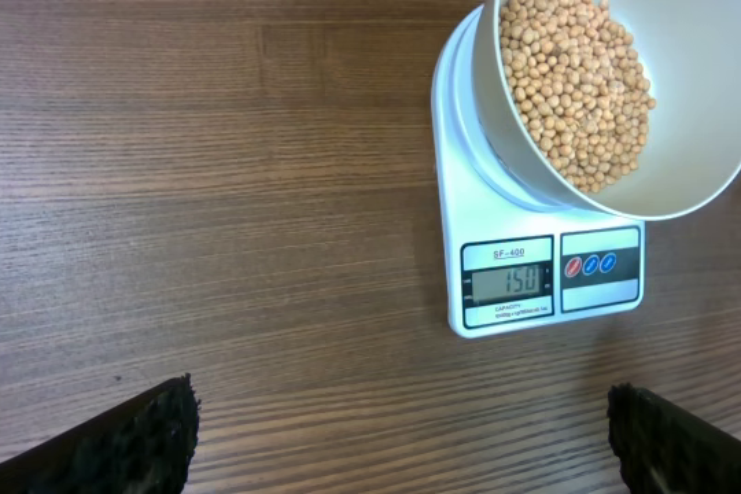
Q: left or right to line up w/ the scale at 538,280? Return JSON.
A: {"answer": "right"}
Q: How far from the camera would you say the scale at 538,280 is? Measure in inches. Return JSON.
A: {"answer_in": 12}
